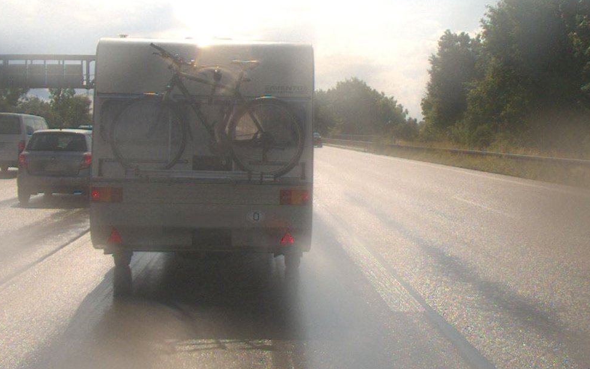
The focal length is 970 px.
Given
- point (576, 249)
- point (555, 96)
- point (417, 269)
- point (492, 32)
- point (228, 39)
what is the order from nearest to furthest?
point (228, 39)
point (417, 269)
point (576, 249)
point (555, 96)
point (492, 32)

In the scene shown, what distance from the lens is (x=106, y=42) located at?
366 inches

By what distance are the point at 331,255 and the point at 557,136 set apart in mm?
36839

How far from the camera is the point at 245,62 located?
29.4 feet

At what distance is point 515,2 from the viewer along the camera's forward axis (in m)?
47.3

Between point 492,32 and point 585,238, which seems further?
point 492,32

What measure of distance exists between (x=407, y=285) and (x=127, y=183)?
9.89 feet

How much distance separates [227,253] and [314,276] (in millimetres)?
993

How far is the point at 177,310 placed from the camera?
9.09 m

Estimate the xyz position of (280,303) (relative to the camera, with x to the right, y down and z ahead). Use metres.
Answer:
(-0.14, 1.06, 9.16)

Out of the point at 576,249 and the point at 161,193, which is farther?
the point at 576,249

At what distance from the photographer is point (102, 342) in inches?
359

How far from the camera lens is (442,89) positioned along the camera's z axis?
235 feet

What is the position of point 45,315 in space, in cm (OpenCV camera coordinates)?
(-203, 102, 796)

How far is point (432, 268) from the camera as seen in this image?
36.9 ft

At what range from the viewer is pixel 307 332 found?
9230 mm

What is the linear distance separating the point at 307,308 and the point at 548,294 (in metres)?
2.35

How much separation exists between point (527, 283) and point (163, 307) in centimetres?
385

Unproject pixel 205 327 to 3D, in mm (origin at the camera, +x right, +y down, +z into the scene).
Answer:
(-843, 1278, 9157)

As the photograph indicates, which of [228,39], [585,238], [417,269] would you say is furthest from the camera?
[585,238]

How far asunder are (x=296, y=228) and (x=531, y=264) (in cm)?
350

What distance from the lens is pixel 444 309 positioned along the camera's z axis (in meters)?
8.67

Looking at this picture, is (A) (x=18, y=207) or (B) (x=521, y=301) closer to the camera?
(B) (x=521, y=301)
